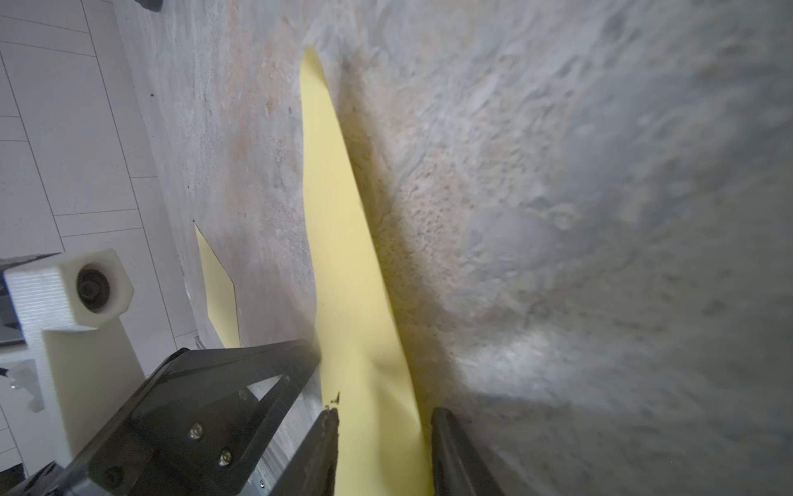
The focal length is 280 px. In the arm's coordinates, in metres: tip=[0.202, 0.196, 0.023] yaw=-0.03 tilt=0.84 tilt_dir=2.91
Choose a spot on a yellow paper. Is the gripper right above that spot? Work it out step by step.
Yellow paper: pixel (364, 374)
Spot straight below the gripper: (409, 403)
Offset right in the picture ~ -0.027 m
Offset up in the picture ~ -0.004 m
Picture right, in the arm's axes = (cos(yaw), sin(yaw)) = (cos(-0.03), sin(-0.03)) = (1.000, -0.030)
Picture up, in the arm's axes = (-sin(yaw), cos(yaw)) = (0.030, 1.000)
Move = offset right * picture right + offset up * picture up = -0.027 * (1.000, -0.030) + (-0.004) * (0.030, 1.000) = (-0.027, -0.003) m
Goal = tip + move = (0.202, 0.196) + (-0.027, -0.003) = (0.175, 0.193) m
Length of the move = sqrt((-0.027)**2 + (-0.003)**2) = 0.027 m
Lined up (within 0.02 m)? 0.027 >= 0.02, so no
